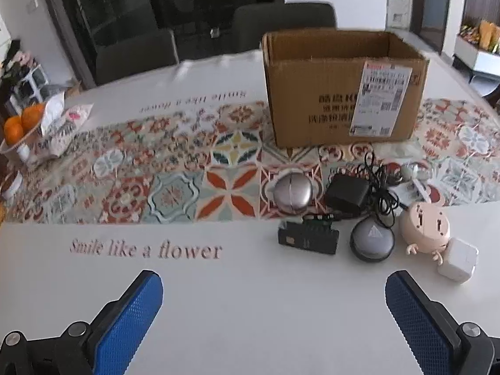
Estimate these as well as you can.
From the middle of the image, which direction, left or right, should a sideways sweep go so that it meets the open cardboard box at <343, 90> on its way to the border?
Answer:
Right.
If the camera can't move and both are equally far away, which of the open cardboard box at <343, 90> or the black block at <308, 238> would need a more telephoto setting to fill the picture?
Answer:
The black block.
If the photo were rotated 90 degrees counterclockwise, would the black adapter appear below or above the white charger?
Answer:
Below.
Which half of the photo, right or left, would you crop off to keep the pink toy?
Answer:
Left.
